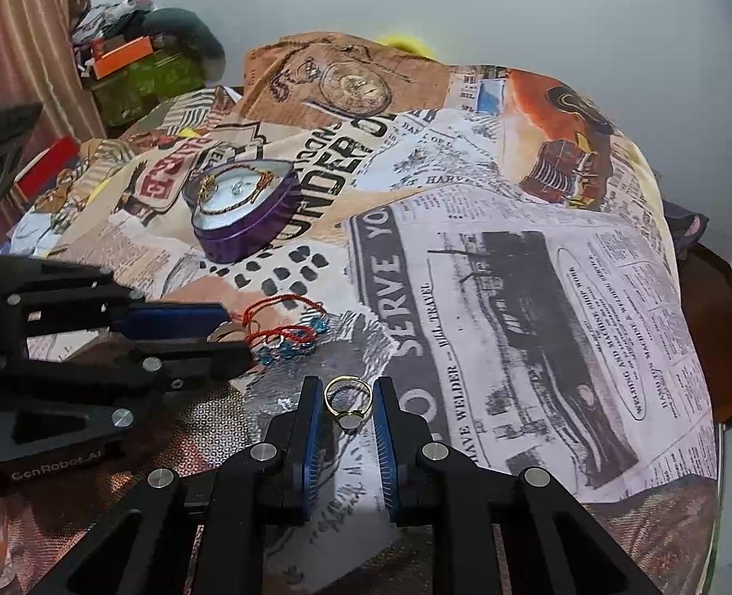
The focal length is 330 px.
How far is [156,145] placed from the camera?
1.120 ft

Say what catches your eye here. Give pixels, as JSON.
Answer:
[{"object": "gold ring", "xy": [348, 404]}]

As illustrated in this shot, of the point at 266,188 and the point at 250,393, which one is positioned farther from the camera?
the point at 266,188

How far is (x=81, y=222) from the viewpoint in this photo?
1.016ft

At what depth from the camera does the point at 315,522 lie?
90mm

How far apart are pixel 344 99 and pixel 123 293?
1.633 feet

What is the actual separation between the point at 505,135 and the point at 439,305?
0.318 metres

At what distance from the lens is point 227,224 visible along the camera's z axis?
216mm

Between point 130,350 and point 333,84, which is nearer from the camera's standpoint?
point 130,350

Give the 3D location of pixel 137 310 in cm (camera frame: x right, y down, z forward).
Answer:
(-10.0, 0.5, 12.2)

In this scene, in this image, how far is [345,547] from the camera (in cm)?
8.2

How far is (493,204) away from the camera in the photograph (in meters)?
0.233

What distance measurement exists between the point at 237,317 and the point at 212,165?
0.810 ft

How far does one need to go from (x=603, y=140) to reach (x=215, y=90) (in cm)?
102.6

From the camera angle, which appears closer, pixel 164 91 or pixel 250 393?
pixel 250 393

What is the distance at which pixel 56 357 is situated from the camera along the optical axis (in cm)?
16.6

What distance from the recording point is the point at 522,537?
0.053m

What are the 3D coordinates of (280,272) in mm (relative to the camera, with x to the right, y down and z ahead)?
(-46, -14, 176)
